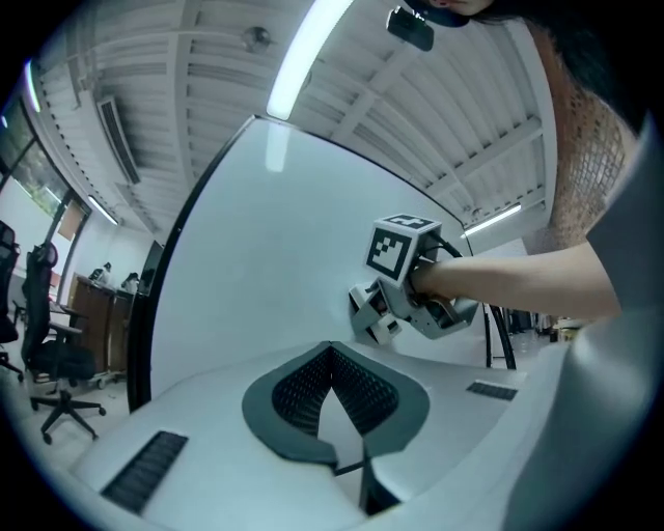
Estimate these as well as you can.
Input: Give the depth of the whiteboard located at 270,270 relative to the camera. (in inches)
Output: Depth: 10.0 in.
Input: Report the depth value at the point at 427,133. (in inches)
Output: Somewhere near 46.1 in.
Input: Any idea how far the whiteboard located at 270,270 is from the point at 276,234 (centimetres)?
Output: Straight line: 6.8 cm.
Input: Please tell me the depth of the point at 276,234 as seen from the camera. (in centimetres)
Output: 27.6 cm or so.
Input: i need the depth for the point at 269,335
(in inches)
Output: I'd say 8.8 in.
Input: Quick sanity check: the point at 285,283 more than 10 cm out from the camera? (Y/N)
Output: Y
